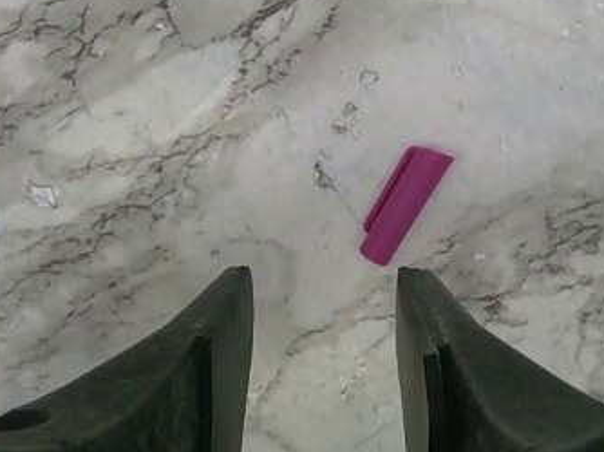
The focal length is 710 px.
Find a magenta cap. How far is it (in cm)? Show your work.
Location: (420, 169)
Edge pixels: (366, 258), (432, 150)
Size in the image = √((432 − 366)² + (258 − 150)²) = 127 px
Real size ≈ 4.1 cm
Depth = focal length × real size ÷ size in the image = 710 × 4.1 ÷ 127 = 22.9 cm
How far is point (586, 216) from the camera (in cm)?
23.0
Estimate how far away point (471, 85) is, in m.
0.229
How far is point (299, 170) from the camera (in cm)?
23.8
